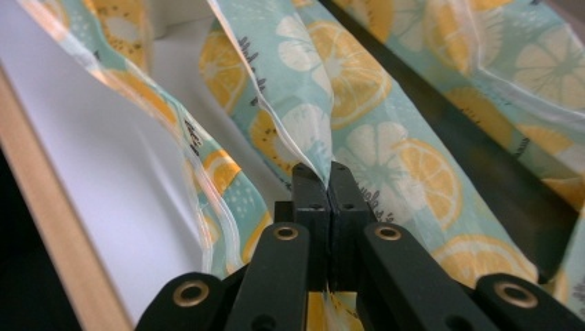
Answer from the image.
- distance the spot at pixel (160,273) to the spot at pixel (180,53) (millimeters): 148
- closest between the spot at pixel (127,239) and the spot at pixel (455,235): spot at pixel (455,235)
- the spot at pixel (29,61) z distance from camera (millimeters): 177
